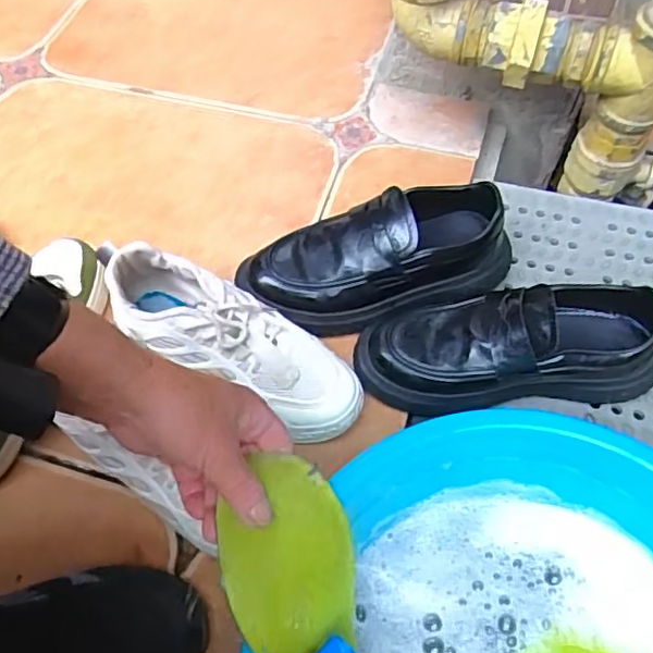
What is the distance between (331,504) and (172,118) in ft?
2.101

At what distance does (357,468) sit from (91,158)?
1.947 feet

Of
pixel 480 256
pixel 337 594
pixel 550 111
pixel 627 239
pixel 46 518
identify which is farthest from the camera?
pixel 550 111

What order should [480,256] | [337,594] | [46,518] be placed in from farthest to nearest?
[480,256] → [46,518] → [337,594]

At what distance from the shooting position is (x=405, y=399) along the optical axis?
23.24 inches

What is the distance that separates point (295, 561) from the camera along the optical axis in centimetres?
40.5

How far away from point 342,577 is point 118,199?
0.546m

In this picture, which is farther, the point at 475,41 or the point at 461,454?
the point at 475,41

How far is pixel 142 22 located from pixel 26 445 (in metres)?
0.734

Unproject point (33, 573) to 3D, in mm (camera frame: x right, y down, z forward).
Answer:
(-251, 210, 545)

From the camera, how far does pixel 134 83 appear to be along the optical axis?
2.961 ft

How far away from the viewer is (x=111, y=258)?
23.34 inches

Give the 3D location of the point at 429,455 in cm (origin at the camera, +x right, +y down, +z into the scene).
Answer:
(7.6, 9.5, 46.3)

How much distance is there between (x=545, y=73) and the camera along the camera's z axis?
2.116ft

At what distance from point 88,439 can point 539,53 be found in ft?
1.868

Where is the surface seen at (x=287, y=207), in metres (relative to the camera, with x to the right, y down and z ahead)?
(-0.047, -0.144, 0.747)

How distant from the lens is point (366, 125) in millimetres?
823

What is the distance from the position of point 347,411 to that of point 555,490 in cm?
18.6

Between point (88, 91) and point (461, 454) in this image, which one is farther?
point (88, 91)

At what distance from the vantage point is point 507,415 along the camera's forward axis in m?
0.460

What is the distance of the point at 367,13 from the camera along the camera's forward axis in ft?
3.150

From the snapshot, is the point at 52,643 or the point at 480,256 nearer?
the point at 52,643

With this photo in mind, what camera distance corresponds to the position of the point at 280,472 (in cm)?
42.8
